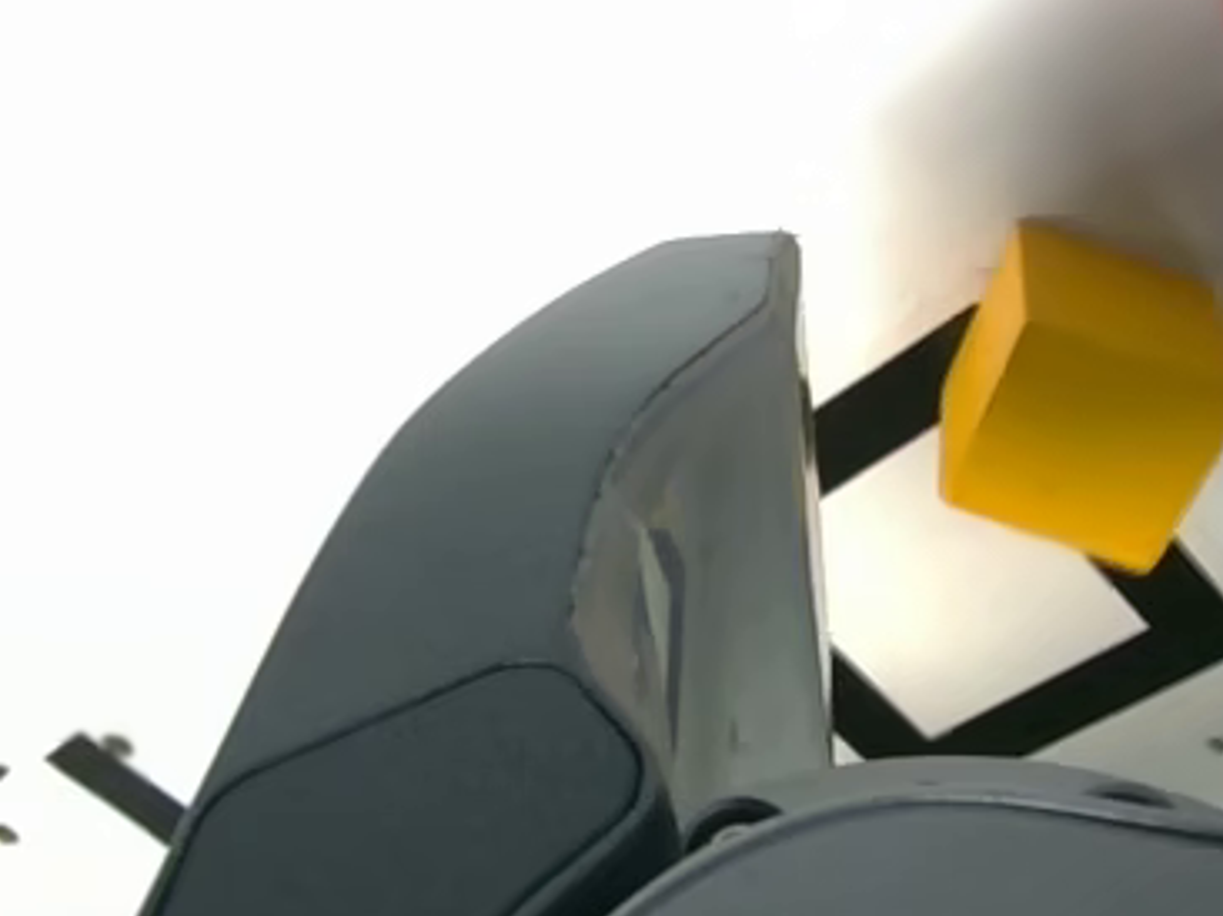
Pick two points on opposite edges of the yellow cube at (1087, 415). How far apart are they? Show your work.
Real size ≈ 5.2 cm
Opposite edges: (1044, 531), (1144, 265)
Size in pixels = √((1144 - 1044)² + (531 - 265)²) = 284 px
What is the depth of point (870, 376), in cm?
26.5
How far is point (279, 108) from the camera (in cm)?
25.0
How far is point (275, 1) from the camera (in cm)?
23.9
